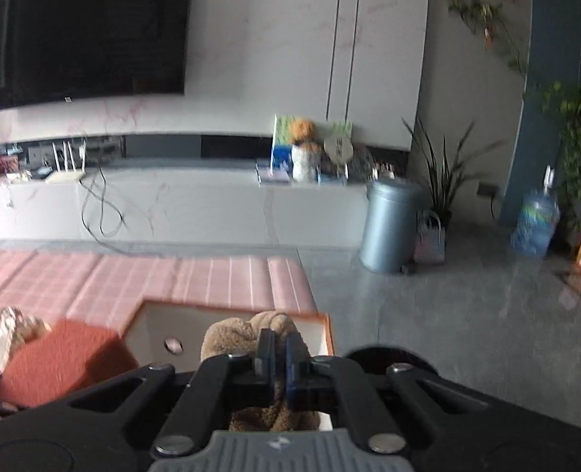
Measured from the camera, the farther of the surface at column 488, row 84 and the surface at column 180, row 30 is the surface at column 488, row 84.
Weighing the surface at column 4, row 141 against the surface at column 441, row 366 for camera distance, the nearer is the surface at column 441, row 366.
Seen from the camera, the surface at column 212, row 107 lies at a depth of 1.7 m.
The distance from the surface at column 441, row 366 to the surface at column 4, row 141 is 2.4 m.
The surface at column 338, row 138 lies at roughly 1.8 m from the camera.
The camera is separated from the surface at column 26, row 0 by 1.2 m.
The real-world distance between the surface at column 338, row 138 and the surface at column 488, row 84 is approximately 1.0 m.
